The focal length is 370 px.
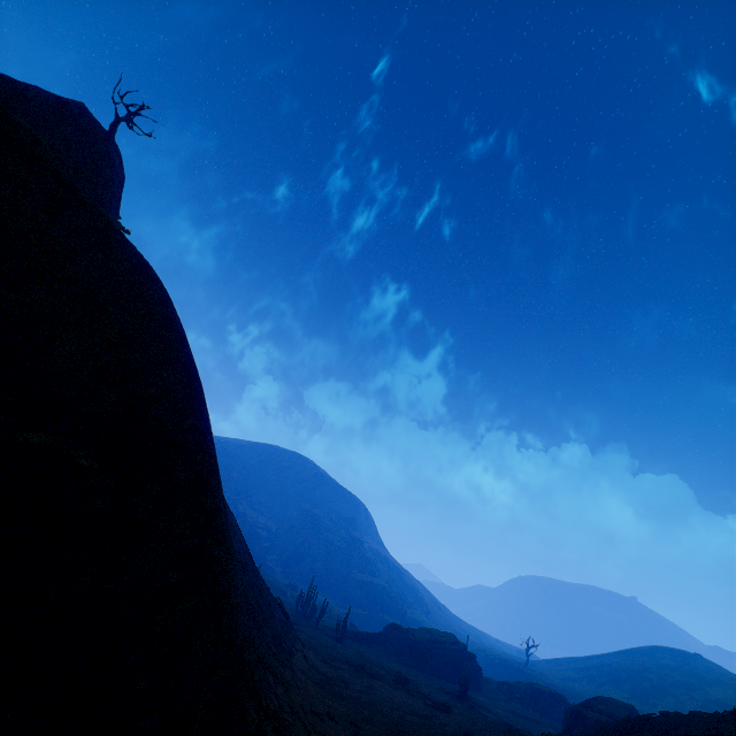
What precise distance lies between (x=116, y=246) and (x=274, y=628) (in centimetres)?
2158

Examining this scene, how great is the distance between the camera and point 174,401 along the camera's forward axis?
36.3 ft

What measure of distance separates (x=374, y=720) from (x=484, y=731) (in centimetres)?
921

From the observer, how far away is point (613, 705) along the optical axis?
32.3 metres

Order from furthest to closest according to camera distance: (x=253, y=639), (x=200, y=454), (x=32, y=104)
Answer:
(x=32, y=104)
(x=253, y=639)
(x=200, y=454)

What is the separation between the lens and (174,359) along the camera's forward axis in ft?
38.9

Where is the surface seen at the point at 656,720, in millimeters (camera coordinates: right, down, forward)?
(15094, 18468, 19281)

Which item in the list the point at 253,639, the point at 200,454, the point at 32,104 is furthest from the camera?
the point at 32,104

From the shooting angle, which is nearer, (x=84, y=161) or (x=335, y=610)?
(x=84, y=161)

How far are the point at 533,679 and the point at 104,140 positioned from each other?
101 meters

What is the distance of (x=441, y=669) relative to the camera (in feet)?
157

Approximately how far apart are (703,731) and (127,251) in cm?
3179

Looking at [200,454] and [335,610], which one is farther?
[335,610]

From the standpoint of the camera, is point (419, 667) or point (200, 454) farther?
point (419, 667)

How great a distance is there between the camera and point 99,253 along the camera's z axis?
37.5 feet

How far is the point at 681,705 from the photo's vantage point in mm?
64812

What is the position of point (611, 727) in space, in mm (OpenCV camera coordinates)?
(13580, 20065, 20547)

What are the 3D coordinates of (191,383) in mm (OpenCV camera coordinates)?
(-5745, 505, 11977)

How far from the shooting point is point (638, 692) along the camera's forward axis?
68812 millimetres

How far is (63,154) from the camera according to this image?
52.8 feet

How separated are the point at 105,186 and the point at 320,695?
27.7 meters

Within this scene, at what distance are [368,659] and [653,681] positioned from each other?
70.0 metres

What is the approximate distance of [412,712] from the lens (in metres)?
23.3
